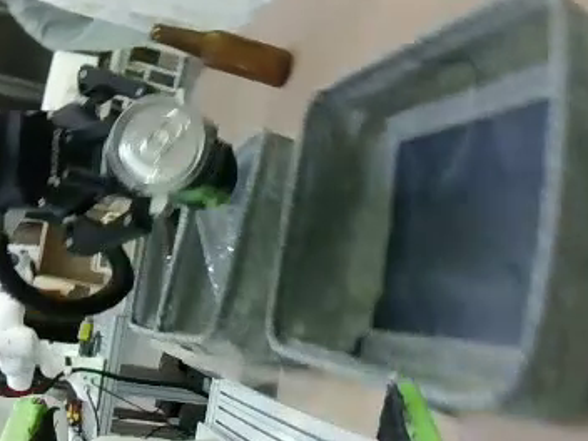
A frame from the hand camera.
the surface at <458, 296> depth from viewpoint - 41.3 cm.
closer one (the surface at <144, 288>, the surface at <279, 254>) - The surface at <279, 254>.
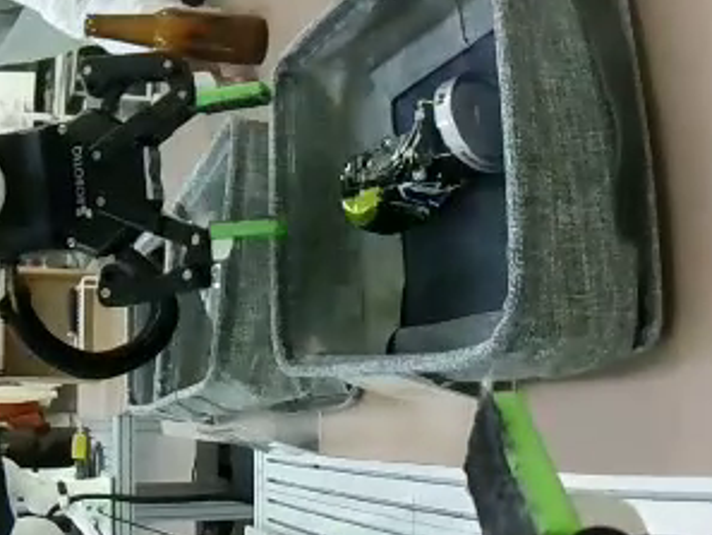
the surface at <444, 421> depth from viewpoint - 54.7 cm.
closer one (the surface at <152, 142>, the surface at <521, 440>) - The surface at <521, 440>.
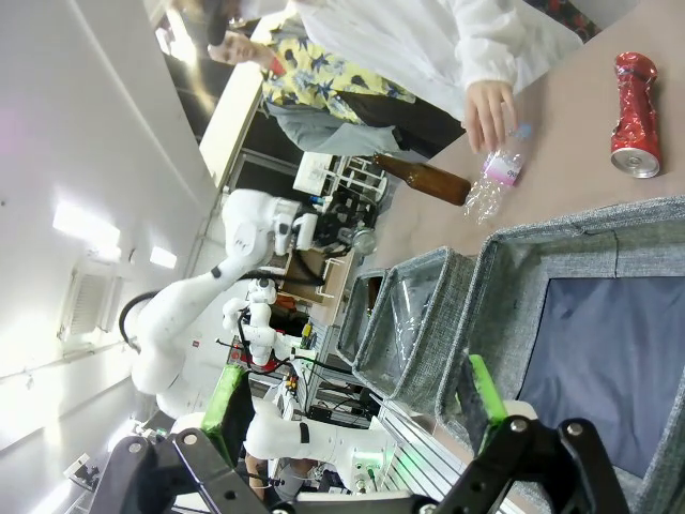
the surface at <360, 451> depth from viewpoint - 94.6 cm.
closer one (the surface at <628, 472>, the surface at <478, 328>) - The surface at <628, 472>.
